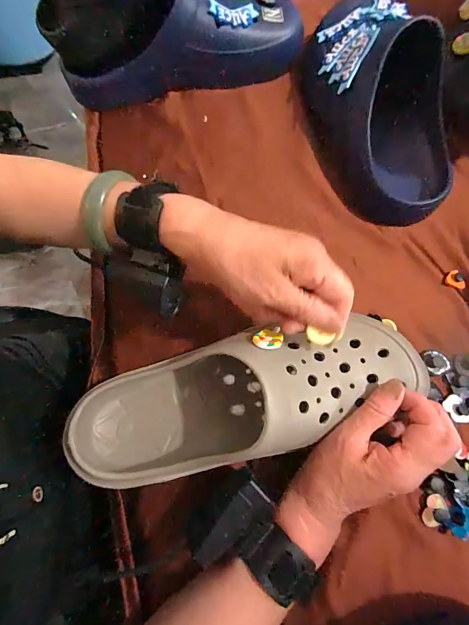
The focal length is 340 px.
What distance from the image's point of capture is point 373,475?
9.23 inches

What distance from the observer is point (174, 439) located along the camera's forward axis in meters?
0.29

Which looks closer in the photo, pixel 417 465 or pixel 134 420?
pixel 417 465

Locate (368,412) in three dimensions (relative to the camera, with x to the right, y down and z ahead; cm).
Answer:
(9.8, 7.4, 24.9)

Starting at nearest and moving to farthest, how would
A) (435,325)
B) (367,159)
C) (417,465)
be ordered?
1. (417,465)
2. (435,325)
3. (367,159)

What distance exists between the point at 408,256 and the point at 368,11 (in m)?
0.29

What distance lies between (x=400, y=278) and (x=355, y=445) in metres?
0.20

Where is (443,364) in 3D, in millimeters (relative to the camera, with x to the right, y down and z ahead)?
(199, 49, 322)

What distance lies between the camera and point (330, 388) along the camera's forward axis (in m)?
0.26

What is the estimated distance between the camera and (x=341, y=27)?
39.8cm

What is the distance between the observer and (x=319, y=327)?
0.25m

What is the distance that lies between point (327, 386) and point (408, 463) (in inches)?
2.83

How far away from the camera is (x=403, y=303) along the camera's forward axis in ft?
1.17

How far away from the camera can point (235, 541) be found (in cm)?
26.1

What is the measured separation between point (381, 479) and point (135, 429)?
0.649ft

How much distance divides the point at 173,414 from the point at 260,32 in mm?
440

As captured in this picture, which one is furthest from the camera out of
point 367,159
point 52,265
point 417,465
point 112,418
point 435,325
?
point 52,265

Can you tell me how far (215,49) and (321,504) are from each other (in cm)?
47.8

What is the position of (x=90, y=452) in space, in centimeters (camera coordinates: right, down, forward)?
(-11.9, 11.6, 28.1)

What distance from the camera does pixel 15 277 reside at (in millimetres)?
988

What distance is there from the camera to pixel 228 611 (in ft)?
0.78
